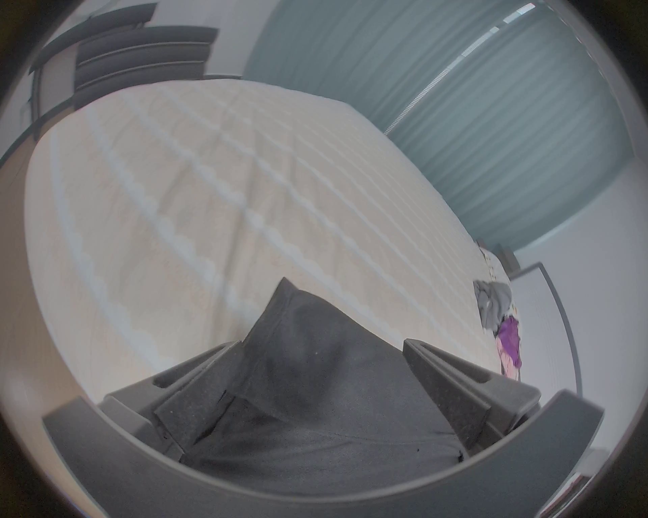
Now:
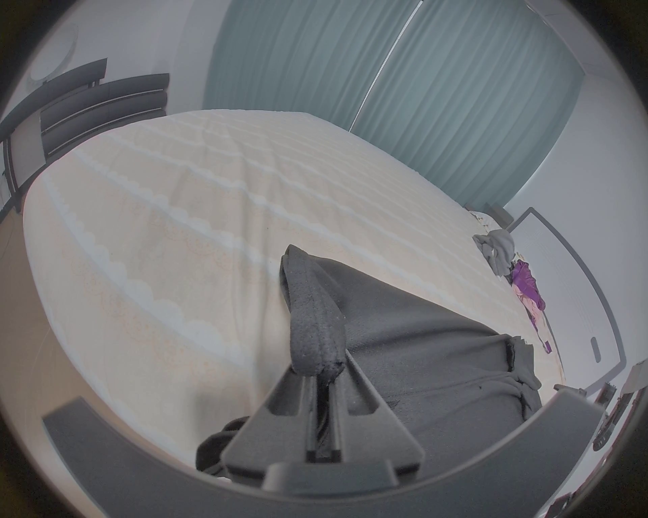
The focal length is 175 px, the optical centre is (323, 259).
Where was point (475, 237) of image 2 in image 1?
[476, 282]
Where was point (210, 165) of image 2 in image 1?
[215, 161]
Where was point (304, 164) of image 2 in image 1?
[322, 175]
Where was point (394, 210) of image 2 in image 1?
[402, 247]
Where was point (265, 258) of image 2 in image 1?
[244, 301]
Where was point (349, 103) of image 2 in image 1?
[393, 105]
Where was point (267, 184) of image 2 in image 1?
[271, 198]
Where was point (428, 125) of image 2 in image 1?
[466, 150]
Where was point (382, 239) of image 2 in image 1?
[377, 285]
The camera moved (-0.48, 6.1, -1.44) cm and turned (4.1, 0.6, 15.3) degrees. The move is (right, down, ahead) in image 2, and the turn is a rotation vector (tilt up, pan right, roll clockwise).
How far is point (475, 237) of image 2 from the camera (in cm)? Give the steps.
Same point in image 1: (476, 282)
Lens distortion: too large to triangulate
Depth by eye ≈ 55.7 cm
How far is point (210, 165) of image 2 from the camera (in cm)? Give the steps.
Same point in image 1: (215, 161)
Lens distortion: too large to triangulate
Depth by eye ≈ 19.6 cm
